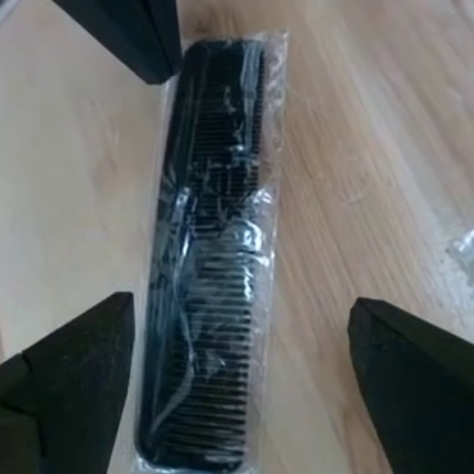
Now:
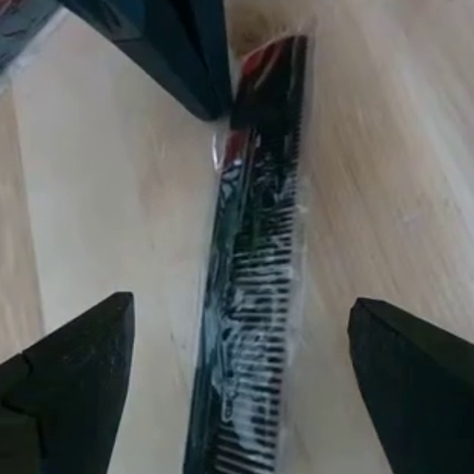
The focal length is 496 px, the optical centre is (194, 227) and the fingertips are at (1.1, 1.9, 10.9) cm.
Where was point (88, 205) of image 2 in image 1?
[41, 194]
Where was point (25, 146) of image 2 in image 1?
out of view
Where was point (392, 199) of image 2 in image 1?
[339, 180]
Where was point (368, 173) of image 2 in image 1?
[316, 156]
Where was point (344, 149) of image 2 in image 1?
[293, 133]
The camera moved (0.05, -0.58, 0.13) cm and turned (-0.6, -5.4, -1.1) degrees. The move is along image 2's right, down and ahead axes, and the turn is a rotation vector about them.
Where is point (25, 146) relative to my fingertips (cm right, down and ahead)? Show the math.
In image 1: out of view, so can't triangulate
Depth by eye ~ 18.7 cm
Right of the camera = (x - centre x) * depth / focal length = (25 - 194) * 18.7 / 496 = -6.4 cm
Down from the camera = (y - centre y) * depth / focal length = (146 - 227) * 18.7 / 496 = -3.1 cm
Offset = (right, down, depth) - fingertips = (-6.4, -3.1, 18.7) - (1.1, 1.9, 10.9) = (-7.5, -5.0, 7.8) cm
Between the fingers? no
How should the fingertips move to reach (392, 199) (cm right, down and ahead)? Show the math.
In image 1: (339, 180)
Lens distortion: small
Corrected for the turn = (339, 180) rotated by (0.6, 5.4, 1.1) degrees = (392, 176)
Shift in y = 176 - 199 = -23 px
Pixels from centre = 176 - 227 = -51 px
Depth = (focal length * move down - pixels from centre * move ahead) / shift = (496 * (-0.58) - (-51) * 0.13) / (-23) = (-287.68 - (-6.63)) / (-23) = -281.05 / (-23) = 12.2 cm
Right of the camera = (x - centre x) * depth / focal length = (392 - 194) * 12.2 / 496 = 4.9 cm
Down from the camera = (y - centre y) * depth / focal length = (199 - 227) * 12.2 / 496 = -0.7 cm
Offset = (right, down, depth) - fingertips = (4.9, -0.7, 12.2) - (1.1, 1.9, 10.9) = (3.8, -2.6, 1.3) cm
Between the fingers? no
